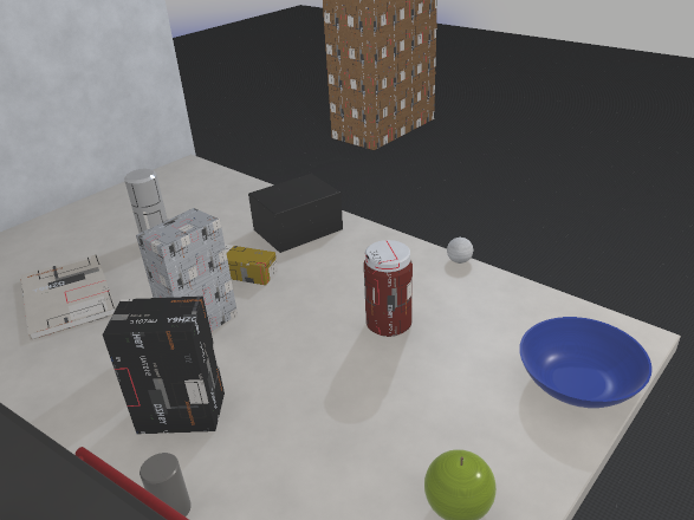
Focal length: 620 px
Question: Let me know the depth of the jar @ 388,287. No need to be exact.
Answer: Roughly 83 cm from the viewpoint.

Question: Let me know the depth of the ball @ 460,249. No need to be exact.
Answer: Roughly 100 cm from the viewpoint.

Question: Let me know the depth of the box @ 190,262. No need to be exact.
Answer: Roughly 84 cm from the viewpoint.

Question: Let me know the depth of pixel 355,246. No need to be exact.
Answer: Roughly 109 cm from the viewpoint.

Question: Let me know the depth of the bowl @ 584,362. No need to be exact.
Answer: Roughly 81 cm from the viewpoint.

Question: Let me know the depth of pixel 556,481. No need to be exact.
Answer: Roughly 66 cm from the viewpoint.

